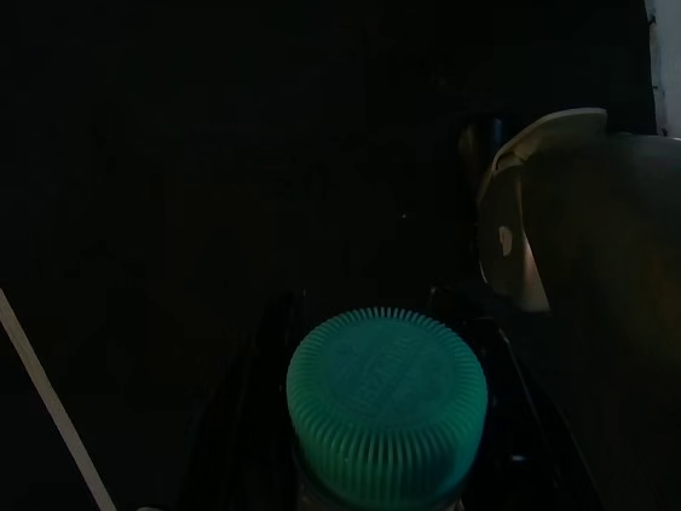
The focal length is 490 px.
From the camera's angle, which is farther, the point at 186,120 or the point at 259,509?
the point at 186,120

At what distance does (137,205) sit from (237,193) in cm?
14.3

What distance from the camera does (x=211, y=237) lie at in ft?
2.123

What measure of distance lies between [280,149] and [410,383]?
22.24 inches

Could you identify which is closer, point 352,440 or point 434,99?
point 352,440

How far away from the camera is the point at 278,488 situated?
70 millimetres

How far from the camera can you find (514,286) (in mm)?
249

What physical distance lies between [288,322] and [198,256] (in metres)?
0.600

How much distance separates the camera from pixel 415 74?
0.577 metres

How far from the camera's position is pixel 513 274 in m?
0.251

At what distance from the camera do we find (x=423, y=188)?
603 millimetres

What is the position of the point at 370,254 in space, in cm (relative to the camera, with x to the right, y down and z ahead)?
(4.0, 0.0, 64.0)

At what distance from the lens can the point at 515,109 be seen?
581 millimetres

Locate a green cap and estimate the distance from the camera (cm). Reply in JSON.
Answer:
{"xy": [387, 407], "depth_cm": 6.5}

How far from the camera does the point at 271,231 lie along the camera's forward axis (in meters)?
0.639

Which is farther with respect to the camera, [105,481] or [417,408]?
[105,481]

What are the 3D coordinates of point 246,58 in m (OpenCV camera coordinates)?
(-0.115, -0.239, 0.587)

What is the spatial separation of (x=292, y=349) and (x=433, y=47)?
57.1 centimetres
